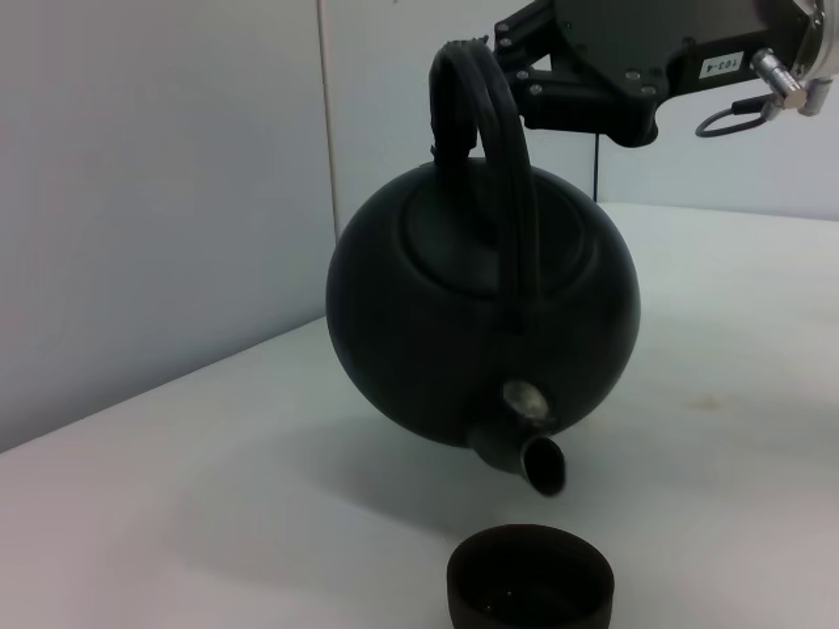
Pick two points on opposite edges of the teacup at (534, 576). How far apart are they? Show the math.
Physical size ≈ 5.1 cm
Edge pixels: (447, 576), (612, 576)
Size in the image = 612 − 447 = 165 px
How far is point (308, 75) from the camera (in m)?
0.519
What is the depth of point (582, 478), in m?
0.353
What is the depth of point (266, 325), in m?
0.536
